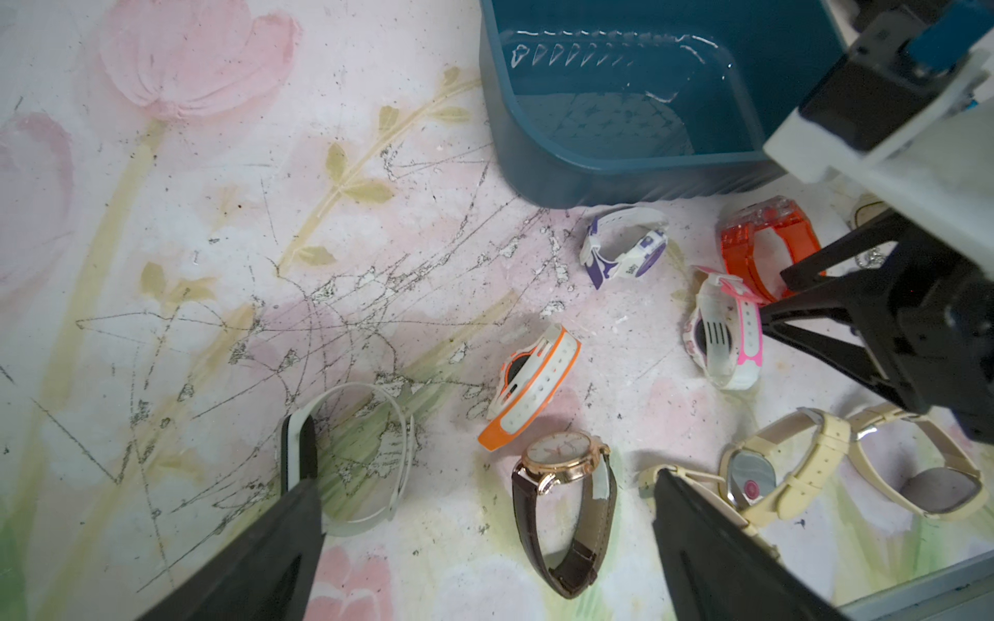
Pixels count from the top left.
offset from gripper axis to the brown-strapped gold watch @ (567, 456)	39 mm right / 55 mm down
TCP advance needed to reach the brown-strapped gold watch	61 mm
